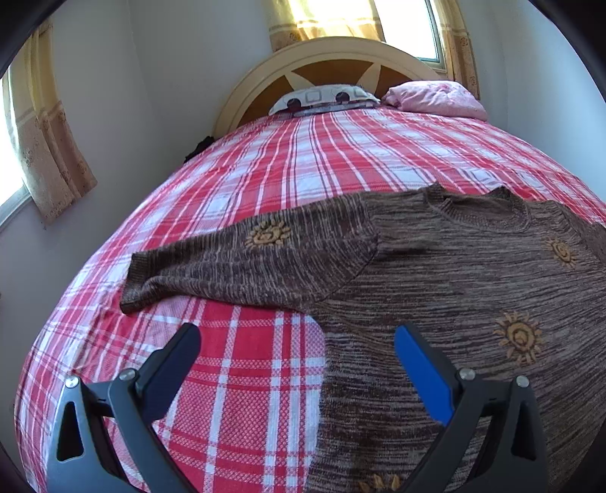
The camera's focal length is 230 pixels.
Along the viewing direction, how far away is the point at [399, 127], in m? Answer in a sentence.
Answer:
As far as I can tell, the point at [399, 127] is 0.644 m from the camera.
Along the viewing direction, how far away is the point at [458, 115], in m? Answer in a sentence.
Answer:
As far as I can tell, the point at [458, 115] is 0.829 m from the camera.
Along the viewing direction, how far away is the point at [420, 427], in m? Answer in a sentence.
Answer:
As far as I can tell, the point at [420, 427] is 0.096 m from the camera.
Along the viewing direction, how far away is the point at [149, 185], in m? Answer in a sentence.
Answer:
As far as I can tell, the point at [149, 185] is 1.429 m from the camera.
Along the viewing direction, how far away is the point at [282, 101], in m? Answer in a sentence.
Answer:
As far as I can tell, the point at [282, 101] is 1.107 m from the camera.
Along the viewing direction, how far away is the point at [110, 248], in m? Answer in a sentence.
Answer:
As far as I can tell, the point at [110, 248] is 0.387 m from the camera.
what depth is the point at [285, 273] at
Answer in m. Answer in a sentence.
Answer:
From where the picture was taken, the point at [285, 273] is about 0.227 m away.
